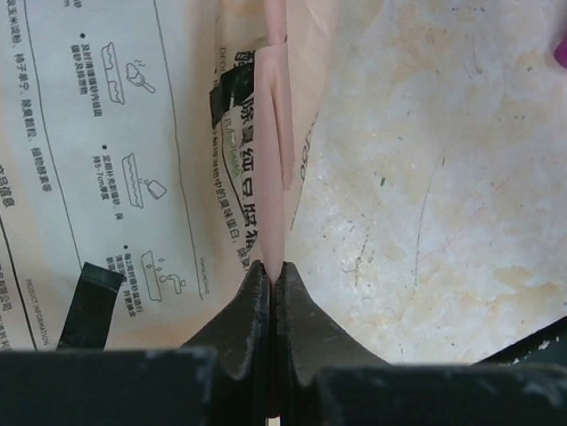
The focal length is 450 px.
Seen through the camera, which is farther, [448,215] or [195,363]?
[448,215]

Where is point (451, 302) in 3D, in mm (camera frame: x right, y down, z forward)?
(108, 58, 288)

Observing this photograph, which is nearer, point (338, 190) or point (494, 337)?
point (338, 190)

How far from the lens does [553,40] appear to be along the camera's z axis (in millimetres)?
306

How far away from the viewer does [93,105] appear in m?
0.179

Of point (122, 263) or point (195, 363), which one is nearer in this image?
point (195, 363)

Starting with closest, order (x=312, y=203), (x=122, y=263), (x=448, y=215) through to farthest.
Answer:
(x=122, y=263), (x=312, y=203), (x=448, y=215)

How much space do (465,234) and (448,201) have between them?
0.025m

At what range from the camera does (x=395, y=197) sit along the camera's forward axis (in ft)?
0.917

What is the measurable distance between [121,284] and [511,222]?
248 millimetres

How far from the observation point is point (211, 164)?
0.197 meters

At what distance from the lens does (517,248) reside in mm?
299

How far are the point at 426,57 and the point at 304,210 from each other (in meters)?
0.126

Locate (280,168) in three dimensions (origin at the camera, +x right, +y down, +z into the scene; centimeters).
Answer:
(-0.1, -1.4, 13.9)

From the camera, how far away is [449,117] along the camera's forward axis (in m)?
0.288

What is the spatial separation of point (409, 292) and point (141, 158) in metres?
0.183

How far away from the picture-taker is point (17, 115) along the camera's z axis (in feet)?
0.560

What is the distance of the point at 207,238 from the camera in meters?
0.205

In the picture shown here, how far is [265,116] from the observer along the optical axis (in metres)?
0.136

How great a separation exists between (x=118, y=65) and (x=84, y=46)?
0.048 ft

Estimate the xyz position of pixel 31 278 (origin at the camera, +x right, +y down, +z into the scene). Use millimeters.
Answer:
(-105, 27, 181)

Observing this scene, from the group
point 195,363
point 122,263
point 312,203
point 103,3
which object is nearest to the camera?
point 195,363

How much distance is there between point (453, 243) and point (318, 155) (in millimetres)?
106
